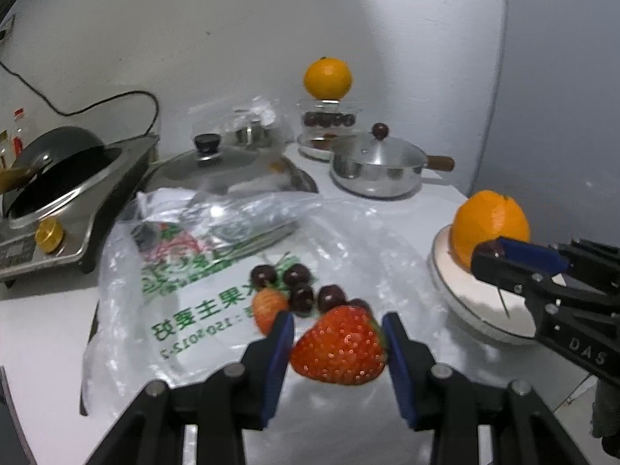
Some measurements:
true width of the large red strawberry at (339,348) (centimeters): 3.4
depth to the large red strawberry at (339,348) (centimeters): 9.8
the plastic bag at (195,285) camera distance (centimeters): 25.8
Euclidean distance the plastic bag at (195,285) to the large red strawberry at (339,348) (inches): 8.6
